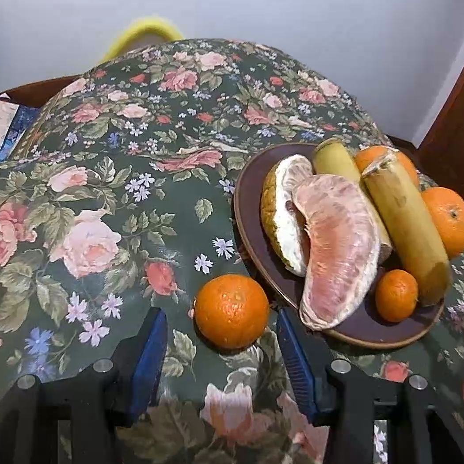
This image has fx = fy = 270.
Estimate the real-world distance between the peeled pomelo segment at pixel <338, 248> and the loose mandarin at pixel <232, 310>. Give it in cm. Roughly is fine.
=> 7
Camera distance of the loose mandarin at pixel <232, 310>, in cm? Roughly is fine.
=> 12
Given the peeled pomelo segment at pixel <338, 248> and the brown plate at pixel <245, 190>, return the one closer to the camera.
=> peeled pomelo segment
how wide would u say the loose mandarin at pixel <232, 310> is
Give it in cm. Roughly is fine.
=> 4
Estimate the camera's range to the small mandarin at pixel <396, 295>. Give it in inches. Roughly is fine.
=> 6
